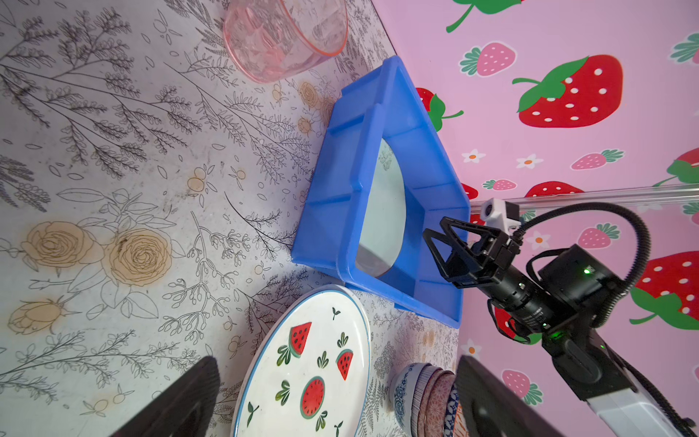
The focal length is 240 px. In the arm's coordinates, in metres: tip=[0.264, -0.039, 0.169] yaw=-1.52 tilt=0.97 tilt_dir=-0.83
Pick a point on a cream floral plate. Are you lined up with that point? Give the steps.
Cream floral plate: at (307, 378)
Where the gripper would land if it went straight down: (188, 307)
Offset right in the image ≈ 0.116 m
Offset up in the image ≈ -0.087 m
Image right, in the arm's axes = (cos(yaw), sin(yaw)) = (cos(-1.52), sin(-1.52)) = (0.051, -0.999)
Image up, in the arm's axes = (-sin(yaw), cos(yaw)) = (0.999, 0.051)
Move = offset right × image right + offset up × image up = 0.116 × (0.051, -0.999) + (-0.087) × (0.999, 0.051) = (-0.081, -0.120) m
Goal = tip + move = (0.264, -0.039) + (-0.081, -0.120) = (0.183, -0.159) m
Length of the move = √((-0.081)² + (-0.120)²) = 0.145 m
Lined up (within 0.02 m)? 0.145 ≥ 0.02, so no
